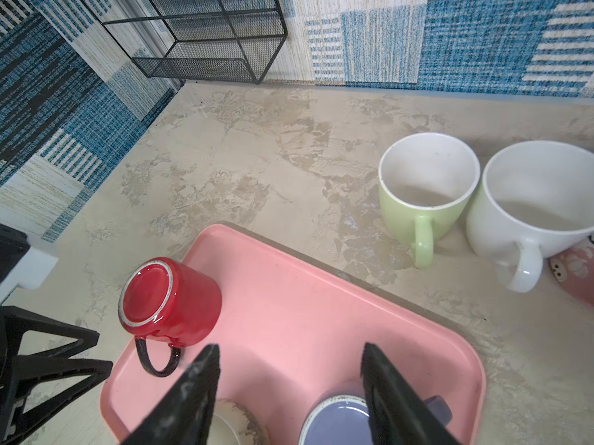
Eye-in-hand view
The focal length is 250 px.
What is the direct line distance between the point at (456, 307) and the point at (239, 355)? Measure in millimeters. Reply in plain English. Around 246 mm.
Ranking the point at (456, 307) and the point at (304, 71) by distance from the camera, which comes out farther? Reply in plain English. The farther one is the point at (304, 71).
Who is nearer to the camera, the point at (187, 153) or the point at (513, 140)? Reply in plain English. That's the point at (513, 140).
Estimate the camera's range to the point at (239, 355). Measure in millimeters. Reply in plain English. The camera is 301 mm from the point at (239, 355).
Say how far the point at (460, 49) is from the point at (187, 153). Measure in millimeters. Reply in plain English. 507 mm or so.
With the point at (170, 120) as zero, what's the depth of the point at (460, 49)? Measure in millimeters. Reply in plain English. -227 mm, approximately.
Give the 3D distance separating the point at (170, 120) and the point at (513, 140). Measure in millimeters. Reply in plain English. The distance is about 662 mm.
